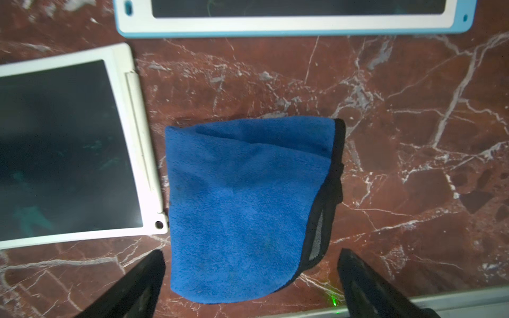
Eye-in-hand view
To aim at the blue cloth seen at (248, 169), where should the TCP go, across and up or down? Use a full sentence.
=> The in-plane displacement between the gripper axis and the blue cloth amounts to 0.003 m to the left and 0.015 m up.
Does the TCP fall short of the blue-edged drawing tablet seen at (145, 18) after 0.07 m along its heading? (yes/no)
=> yes
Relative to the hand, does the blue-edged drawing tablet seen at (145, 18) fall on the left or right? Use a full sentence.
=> For alignment with the blue-edged drawing tablet seen at (145, 18), the direction of travel is left.
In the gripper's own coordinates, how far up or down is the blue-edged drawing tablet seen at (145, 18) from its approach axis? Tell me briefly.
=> The gripper should go 0.116 m up.
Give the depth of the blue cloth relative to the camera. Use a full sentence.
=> The distance from the camera to the blue cloth is 0.143 m.
